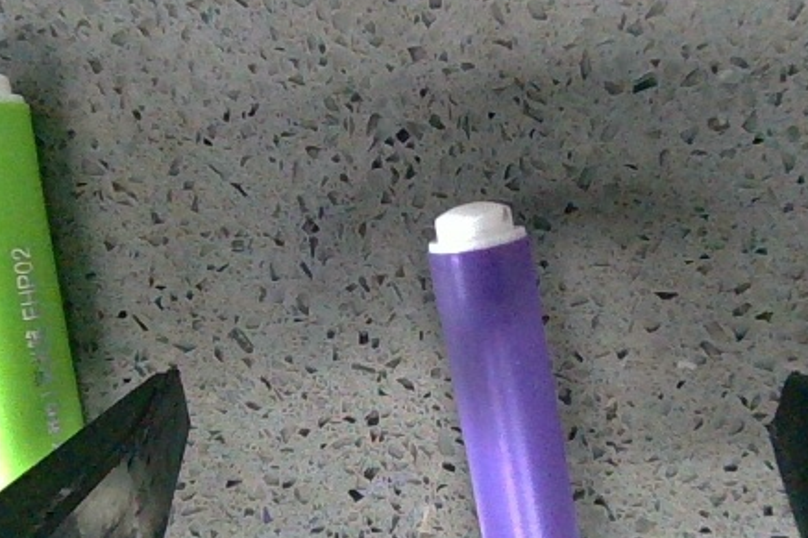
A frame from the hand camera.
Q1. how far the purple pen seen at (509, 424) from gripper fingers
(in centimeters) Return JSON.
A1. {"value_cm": 1.4}

